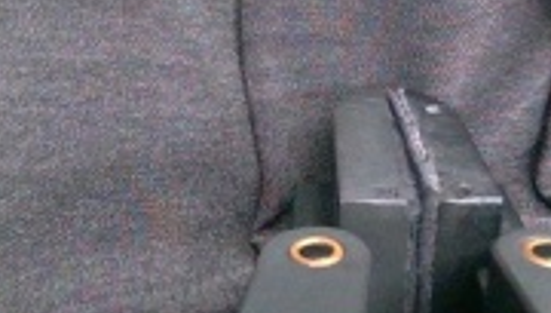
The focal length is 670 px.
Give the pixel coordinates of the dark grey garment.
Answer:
[56, 81]

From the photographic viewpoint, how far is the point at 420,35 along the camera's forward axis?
5.10 inches

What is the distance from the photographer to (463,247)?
81mm

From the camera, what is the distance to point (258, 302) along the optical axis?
6.7 centimetres

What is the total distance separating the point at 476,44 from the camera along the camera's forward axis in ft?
0.43

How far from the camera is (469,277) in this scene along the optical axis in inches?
3.24

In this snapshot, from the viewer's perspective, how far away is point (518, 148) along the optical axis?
13.5cm
